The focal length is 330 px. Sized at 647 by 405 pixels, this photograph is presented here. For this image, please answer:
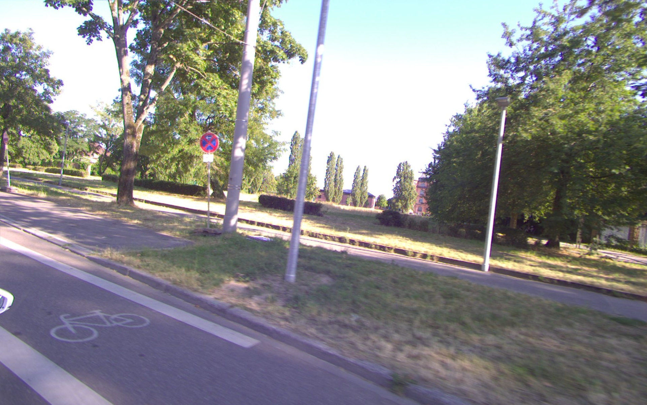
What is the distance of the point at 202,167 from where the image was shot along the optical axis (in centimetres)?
2321

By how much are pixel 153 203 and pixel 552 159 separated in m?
19.4

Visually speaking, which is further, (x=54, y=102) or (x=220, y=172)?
(x=54, y=102)

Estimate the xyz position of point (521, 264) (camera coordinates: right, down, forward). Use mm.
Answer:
(6092, 1584, 10287)

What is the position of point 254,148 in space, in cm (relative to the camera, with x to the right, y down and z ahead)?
(-602, -517, 2846)

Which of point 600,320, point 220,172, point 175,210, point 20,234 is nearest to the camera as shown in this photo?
point 600,320

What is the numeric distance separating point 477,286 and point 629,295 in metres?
4.01

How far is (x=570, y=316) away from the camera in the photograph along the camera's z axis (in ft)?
17.6

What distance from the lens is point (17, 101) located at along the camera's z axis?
2370 centimetres

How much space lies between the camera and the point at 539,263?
10.9m

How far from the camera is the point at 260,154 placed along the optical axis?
2448cm

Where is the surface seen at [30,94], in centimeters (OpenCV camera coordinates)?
(-2153, -821, 2432)

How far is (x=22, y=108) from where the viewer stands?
23.3 m

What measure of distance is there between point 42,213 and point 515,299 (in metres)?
14.6

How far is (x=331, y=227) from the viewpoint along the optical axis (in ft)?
48.2

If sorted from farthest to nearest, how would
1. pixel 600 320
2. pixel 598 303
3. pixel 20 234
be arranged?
pixel 20 234 → pixel 598 303 → pixel 600 320

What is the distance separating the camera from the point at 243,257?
712 cm

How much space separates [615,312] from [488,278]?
2497 millimetres

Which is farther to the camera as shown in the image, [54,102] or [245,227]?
[54,102]

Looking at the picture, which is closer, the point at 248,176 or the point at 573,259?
the point at 573,259

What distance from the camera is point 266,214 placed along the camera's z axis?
18.2m

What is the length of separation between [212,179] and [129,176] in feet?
31.3

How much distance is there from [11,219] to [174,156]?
1605 cm
